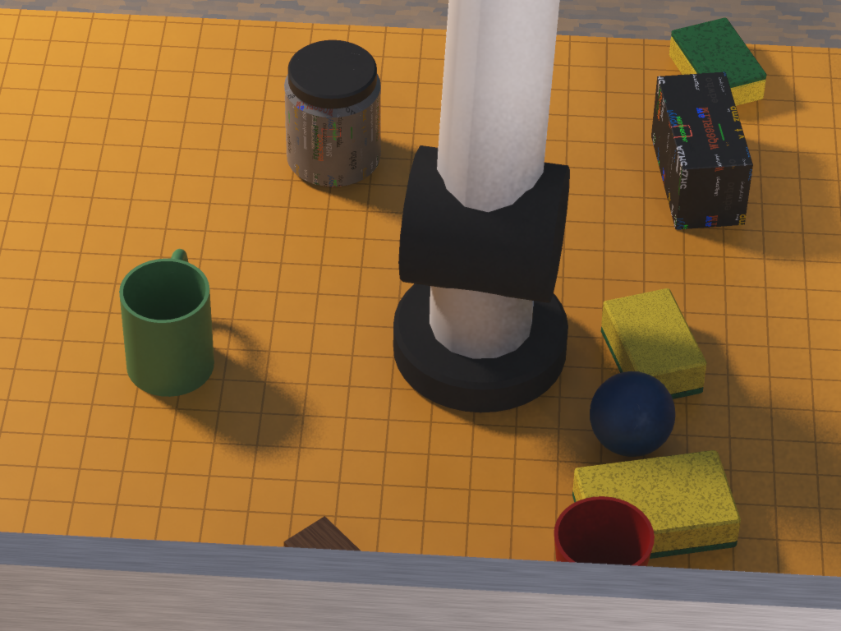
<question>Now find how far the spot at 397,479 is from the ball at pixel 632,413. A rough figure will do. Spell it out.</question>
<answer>Nineteen centimetres</answer>
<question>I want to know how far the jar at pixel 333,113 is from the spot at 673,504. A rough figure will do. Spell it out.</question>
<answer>Forty-six centimetres</answer>
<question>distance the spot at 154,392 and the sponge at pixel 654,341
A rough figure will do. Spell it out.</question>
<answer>Forty centimetres</answer>
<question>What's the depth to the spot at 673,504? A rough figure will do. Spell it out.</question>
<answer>Two hundred one centimetres</answer>
